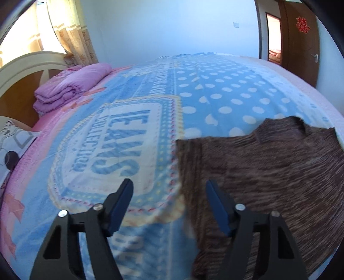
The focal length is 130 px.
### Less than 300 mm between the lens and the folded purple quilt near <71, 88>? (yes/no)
no

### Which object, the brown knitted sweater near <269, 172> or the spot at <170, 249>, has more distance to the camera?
brown knitted sweater near <269, 172>

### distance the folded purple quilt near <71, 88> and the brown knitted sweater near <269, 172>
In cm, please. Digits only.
85.6

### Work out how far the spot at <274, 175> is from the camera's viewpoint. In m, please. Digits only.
0.136

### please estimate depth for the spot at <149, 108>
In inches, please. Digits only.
11.6

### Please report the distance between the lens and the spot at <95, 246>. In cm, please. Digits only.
4.1

